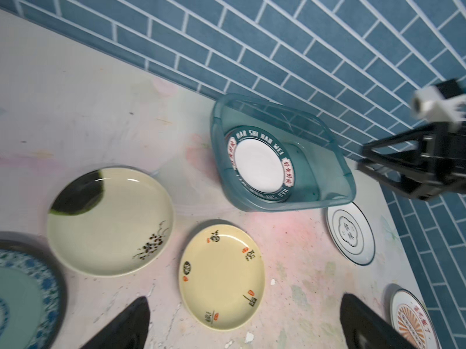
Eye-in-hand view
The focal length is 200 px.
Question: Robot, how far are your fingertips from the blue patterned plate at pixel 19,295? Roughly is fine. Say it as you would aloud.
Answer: eleven inches

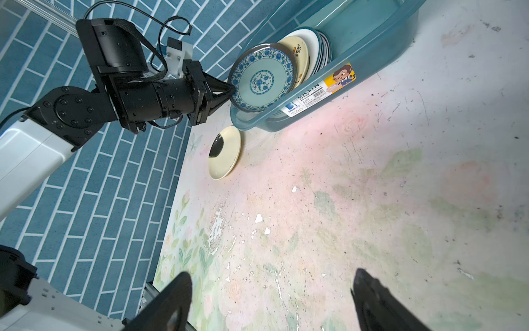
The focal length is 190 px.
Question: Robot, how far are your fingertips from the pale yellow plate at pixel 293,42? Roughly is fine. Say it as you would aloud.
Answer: seventeen inches

